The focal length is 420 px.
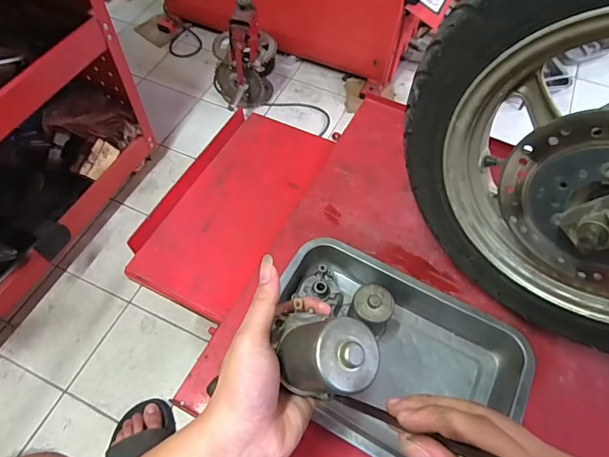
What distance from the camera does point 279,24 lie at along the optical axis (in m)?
1.325

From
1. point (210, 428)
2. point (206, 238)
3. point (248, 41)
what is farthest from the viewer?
point (248, 41)

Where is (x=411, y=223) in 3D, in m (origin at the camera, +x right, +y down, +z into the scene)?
(0.163, -0.008, 0.644)

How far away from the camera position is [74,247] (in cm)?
95.6

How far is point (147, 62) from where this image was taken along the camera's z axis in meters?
1.294

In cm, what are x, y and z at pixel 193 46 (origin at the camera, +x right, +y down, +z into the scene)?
(-35.1, -57.5, 132.0)

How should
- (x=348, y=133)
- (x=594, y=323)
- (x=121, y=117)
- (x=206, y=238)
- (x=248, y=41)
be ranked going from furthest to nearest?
(x=248, y=41), (x=121, y=117), (x=348, y=133), (x=206, y=238), (x=594, y=323)

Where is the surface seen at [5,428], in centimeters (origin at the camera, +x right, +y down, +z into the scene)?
(-54.4, 36.3, 76.3)

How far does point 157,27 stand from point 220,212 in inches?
39.49

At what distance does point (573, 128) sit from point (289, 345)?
0.300 m

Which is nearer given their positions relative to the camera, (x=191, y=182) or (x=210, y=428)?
(x=210, y=428)

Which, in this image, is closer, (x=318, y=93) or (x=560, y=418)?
(x=560, y=418)

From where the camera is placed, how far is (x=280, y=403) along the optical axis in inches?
12.45

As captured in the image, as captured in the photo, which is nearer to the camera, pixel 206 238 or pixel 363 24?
pixel 206 238

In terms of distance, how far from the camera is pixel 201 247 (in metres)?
0.611

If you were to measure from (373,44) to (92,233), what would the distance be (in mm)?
869

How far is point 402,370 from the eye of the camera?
1.717 feet

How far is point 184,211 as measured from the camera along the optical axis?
2.077 feet

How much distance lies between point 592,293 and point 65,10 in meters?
0.962

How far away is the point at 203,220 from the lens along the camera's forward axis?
629mm

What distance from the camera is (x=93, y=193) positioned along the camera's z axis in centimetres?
92.1

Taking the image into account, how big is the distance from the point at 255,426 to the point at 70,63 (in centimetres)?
70.9

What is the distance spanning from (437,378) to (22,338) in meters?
0.807
